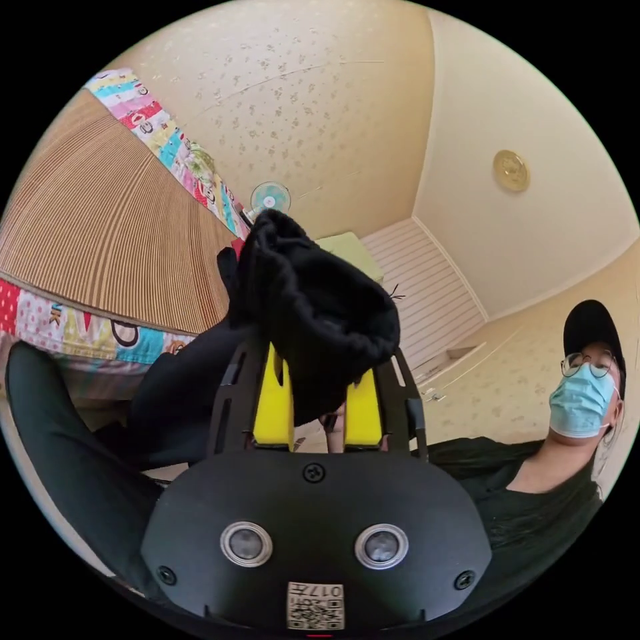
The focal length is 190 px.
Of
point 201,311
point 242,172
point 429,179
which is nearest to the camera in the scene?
point 201,311

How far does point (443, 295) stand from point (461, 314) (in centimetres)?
35.6

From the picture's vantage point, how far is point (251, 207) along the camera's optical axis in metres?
1.418

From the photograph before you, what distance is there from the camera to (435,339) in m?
2.116

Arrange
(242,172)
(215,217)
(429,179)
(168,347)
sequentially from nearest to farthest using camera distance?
1. (168,347)
2. (215,217)
3. (242,172)
4. (429,179)

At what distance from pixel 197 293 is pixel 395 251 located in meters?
2.652

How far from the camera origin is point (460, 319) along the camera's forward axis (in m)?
2.083

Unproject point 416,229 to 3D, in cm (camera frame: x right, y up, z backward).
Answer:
(145.7, 152.6, -249.3)

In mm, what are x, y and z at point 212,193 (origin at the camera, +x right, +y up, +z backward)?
(-723, 874, -913)

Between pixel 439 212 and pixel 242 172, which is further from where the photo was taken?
pixel 439 212

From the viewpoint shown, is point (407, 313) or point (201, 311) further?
point (407, 313)

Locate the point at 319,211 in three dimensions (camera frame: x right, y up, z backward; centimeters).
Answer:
(-4.5, 133.7, -191.8)

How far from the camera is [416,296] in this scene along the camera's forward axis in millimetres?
2285

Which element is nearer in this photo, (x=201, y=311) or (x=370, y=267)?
(x=201, y=311)

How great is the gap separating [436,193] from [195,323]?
110.44 inches

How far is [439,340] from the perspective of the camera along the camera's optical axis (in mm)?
2103

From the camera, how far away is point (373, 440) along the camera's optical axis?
0.201ft

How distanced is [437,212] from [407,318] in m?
1.526

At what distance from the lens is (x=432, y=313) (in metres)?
2.191

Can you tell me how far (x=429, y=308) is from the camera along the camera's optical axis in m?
2.210

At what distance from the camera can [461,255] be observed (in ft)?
6.463

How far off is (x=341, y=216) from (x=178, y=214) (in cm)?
200.9

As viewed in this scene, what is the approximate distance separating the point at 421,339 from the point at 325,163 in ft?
7.355
